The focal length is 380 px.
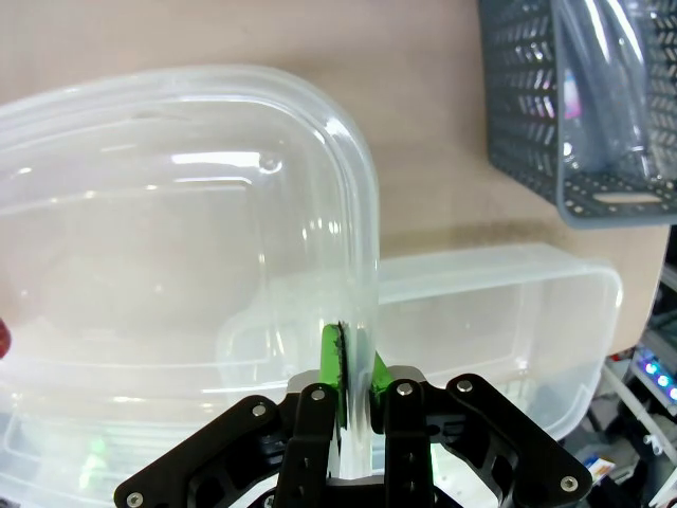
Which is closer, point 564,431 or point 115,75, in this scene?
point 115,75

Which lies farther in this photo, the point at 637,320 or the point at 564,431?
the point at 637,320

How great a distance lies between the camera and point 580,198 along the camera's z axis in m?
0.245

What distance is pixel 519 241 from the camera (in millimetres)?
347

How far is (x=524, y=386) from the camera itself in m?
0.412

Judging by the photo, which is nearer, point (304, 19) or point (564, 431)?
point (304, 19)

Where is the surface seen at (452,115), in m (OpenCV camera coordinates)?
(0.095, -0.122, 0.296)

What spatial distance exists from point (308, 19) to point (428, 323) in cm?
29.8

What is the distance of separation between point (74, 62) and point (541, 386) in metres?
0.585

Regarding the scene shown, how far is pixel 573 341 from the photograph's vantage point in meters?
0.325

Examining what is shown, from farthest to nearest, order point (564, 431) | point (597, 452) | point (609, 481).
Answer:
point (609, 481) → point (597, 452) → point (564, 431)

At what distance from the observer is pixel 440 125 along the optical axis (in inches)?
11.77

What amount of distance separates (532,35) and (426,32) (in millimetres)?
99

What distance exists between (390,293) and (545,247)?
0.609 ft

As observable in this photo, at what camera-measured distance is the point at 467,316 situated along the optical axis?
1.228 feet

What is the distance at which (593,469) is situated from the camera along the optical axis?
1.254 metres

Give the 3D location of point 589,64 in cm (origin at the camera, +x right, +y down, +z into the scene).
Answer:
(23.7, -18.7, 27.4)

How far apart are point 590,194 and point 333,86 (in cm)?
22.1

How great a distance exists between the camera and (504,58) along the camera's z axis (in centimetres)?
24.2

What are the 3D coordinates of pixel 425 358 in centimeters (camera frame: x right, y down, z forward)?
(9.2, 10.1, 39.1)

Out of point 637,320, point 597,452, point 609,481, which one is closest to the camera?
point 637,320

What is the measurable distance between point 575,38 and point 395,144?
0.685 feet

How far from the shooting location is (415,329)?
1.234 feet
